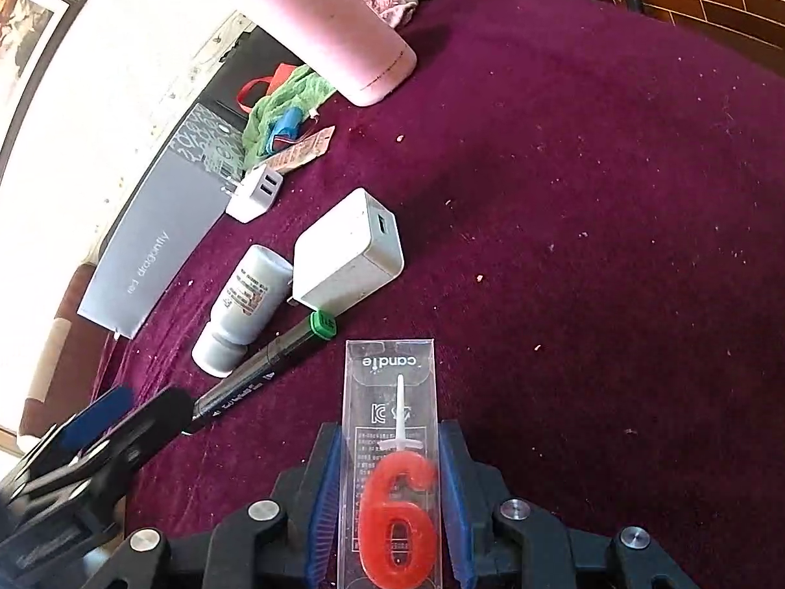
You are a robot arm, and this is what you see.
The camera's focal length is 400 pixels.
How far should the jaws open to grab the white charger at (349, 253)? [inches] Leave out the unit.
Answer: 2.4
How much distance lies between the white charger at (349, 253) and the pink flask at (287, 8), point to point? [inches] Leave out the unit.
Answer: 7.7
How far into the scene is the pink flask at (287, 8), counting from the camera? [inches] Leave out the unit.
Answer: 7.7
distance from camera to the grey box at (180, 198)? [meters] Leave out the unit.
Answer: 0.366
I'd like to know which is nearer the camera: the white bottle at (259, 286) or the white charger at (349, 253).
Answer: white charger
